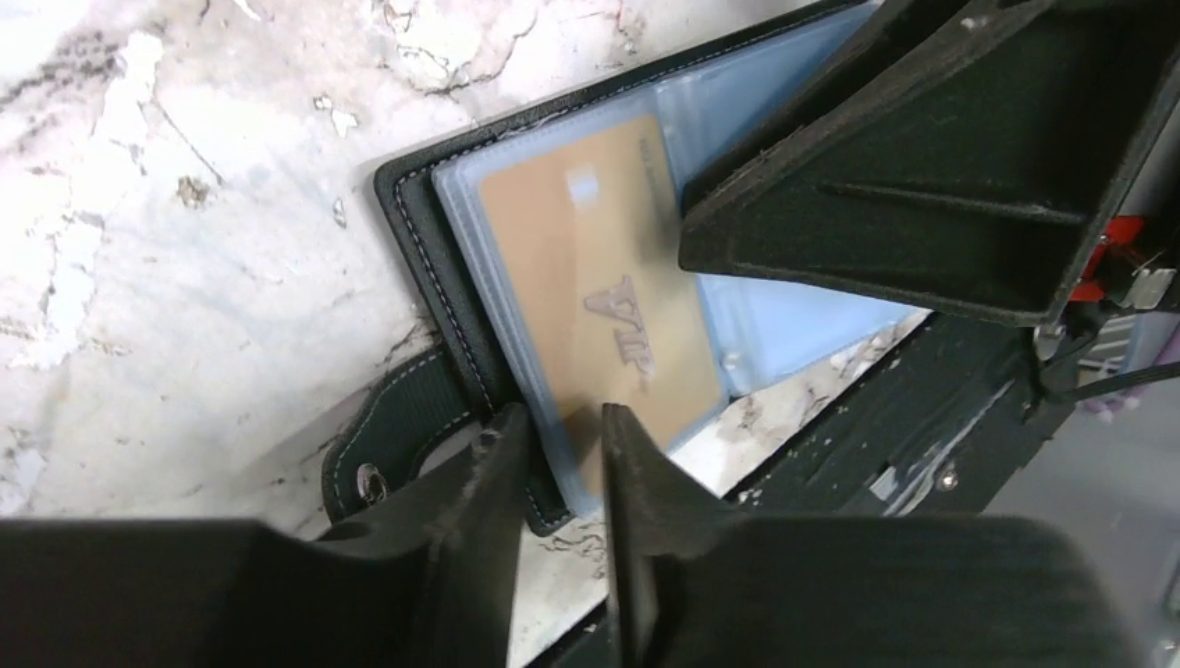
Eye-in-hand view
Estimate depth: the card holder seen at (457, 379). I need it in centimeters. 14.3cm
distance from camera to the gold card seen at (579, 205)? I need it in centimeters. 14.3cm
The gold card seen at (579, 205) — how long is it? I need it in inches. 3.3in
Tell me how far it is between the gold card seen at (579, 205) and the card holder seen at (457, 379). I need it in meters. 0.050m
